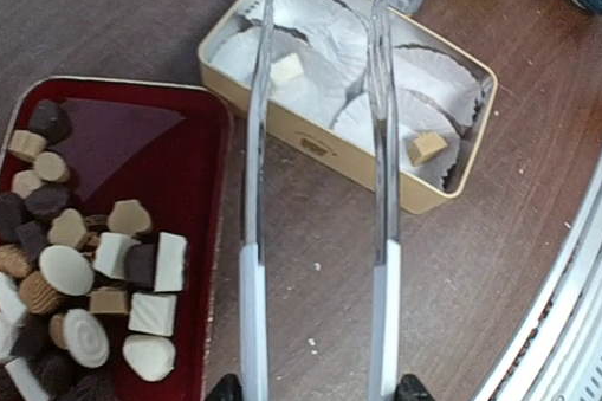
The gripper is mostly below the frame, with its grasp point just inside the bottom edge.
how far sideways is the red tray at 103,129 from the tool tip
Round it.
0.15 m left to line up with the red tray at 103,129.

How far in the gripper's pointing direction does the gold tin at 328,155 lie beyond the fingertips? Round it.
Looks like 0.19 m.

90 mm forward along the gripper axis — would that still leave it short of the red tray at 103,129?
yes

